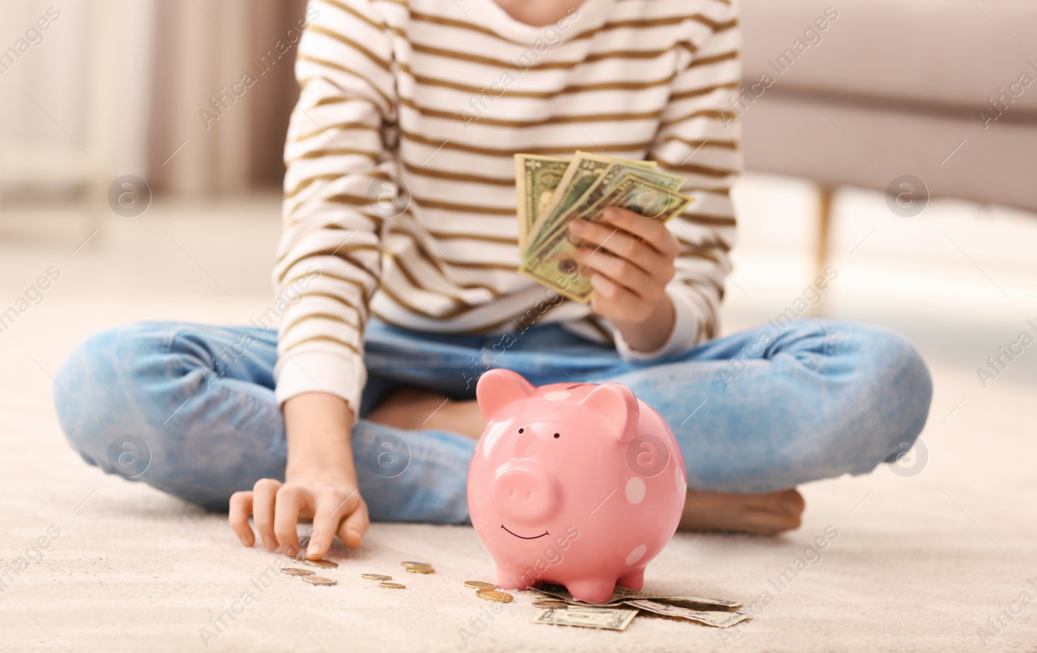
Who is nearer to the camera, the spot at pixel [365, 436] or the piggy bank located at [571, 485]?
The piggy bank located at [571, 485].
Where along the depth axis is the spot at pixel [337, 190], counting from the camera, in meters?
1.3 m.
What is the distance between the camera and the spot at pixel [424, 520], in meters?
1.3 m.
What's the depth to the spot at pixel [90, 413], in meters?
1.3 m.
How far off is the piggy bank located at [571, 485] from the spot at pixel [365, 436], in meters?
0.3 m.
